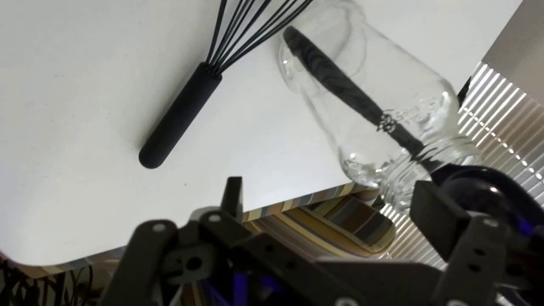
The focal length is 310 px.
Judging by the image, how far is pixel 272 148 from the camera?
38.9 cm

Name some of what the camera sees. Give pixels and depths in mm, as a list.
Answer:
- black spatula (404, 138): 182 mm

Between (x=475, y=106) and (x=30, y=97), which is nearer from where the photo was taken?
(x=30, y=97)

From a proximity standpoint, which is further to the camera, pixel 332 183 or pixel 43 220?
pixel 332 183

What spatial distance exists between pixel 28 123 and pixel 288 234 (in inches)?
24.94

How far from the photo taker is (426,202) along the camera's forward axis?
0.479 feet

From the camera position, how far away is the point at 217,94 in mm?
295

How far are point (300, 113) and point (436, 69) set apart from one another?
0.186m

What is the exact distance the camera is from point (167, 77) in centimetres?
26.2

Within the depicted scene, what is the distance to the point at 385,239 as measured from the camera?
0.667m

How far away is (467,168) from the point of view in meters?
0.167

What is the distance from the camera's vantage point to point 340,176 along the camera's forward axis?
1.686 feet

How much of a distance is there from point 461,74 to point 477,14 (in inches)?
3.58

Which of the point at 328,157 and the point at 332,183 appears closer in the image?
the point at 328,157

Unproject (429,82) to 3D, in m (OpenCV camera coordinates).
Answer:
(0.095, -0.043, 0.188)

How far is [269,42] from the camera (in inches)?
10.79

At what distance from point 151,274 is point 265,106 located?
0.260 m

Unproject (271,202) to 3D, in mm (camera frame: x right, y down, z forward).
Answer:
(0, 75, 489)
